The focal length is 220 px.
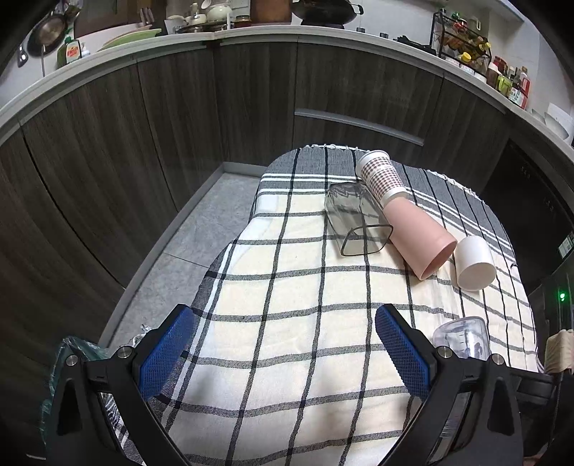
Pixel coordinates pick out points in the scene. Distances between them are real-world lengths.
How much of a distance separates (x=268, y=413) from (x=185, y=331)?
5.38 inches

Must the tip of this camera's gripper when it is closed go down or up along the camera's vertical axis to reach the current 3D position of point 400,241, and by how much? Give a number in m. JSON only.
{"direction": "up", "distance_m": 0.037}

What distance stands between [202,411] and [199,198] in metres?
1.03

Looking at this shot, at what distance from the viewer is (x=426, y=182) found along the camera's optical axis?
422 mm

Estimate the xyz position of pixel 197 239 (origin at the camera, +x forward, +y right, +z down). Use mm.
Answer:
(924, -383, -14)

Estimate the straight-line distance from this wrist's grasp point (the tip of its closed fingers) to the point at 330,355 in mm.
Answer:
117

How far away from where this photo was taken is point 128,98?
1.379ft

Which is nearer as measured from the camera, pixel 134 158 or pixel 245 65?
pixel 134 158

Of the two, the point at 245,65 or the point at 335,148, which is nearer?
the point at 335,148

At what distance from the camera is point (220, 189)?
3.751 feet

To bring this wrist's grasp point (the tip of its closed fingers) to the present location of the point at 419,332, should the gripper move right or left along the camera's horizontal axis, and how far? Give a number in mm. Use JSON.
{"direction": "right", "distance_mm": 59}

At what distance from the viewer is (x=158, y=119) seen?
0.58 metres

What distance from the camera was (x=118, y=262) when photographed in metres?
0.59

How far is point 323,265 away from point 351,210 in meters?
0.08

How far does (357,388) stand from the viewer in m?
0.18

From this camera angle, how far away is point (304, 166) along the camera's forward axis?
1.389 ft

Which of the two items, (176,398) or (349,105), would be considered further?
(349,105)

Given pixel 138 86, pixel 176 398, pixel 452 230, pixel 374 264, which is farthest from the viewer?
pixel 138 86

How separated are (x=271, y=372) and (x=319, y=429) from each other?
0.08 m

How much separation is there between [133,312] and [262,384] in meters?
0.77

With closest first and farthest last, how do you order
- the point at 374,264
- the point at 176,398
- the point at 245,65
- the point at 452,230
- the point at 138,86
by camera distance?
the point at 176,398 → the point at 374,264 → the point at 452,230 → the point at 138,86 → the point at 245,65

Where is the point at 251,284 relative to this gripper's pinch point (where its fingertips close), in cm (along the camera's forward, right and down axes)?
(12.2, -3.8, 1.3)

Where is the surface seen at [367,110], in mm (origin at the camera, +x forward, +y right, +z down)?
(759, 349, -557)

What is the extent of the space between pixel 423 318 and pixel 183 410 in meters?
0.29

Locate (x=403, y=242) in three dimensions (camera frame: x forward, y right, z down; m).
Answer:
(0.259, 0.155, -0.001)

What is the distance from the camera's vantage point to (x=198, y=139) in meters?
0.86

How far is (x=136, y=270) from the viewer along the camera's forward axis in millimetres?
697
